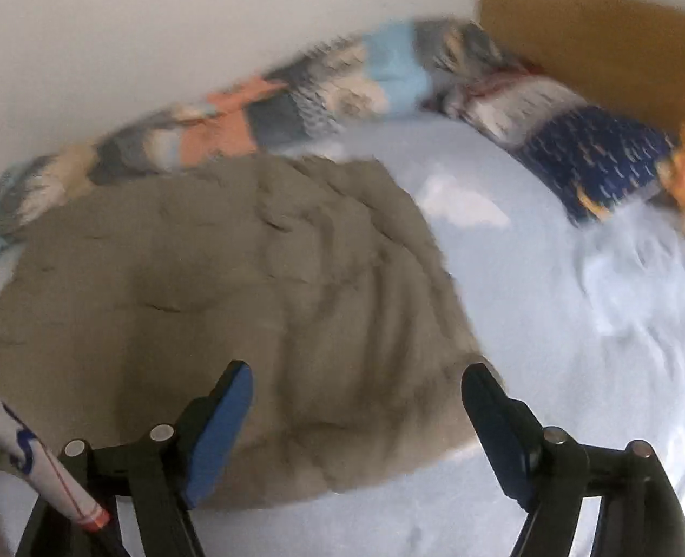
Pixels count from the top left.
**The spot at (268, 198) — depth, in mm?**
~281 mm

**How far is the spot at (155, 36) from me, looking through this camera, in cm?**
~78.4 cm

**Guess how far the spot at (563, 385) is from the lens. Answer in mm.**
~210 mm

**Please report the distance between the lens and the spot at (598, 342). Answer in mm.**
~229 mm

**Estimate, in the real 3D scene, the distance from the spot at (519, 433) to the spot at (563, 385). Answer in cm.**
~19.8 cm

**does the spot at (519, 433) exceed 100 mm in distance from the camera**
nope

